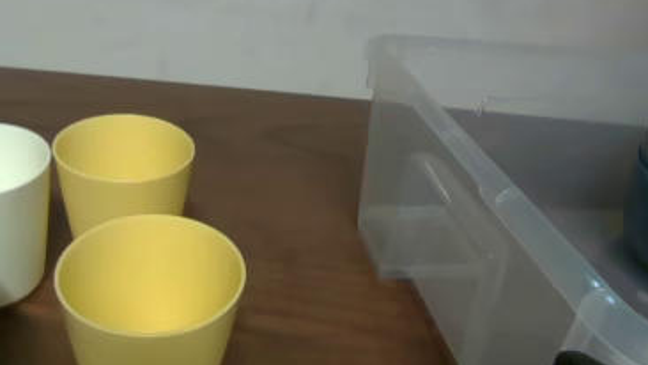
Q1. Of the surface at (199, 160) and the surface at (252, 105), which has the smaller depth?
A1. Going with the surface at (199, 160).

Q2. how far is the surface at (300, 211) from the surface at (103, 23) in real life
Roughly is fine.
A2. approx 29 cm

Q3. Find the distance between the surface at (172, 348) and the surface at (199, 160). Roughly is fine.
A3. Looks like 27 cm.

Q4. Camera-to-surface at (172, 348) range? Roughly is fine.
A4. Its depth is about 21 cm.

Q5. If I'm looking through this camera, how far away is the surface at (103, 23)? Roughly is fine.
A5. Estimated at 55 cm.

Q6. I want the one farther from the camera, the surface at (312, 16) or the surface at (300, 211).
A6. The surface at (312, 16) lies farther out.

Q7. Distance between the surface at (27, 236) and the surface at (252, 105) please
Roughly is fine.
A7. 32 cm

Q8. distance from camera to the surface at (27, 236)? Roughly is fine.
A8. The depth is 29 cm.

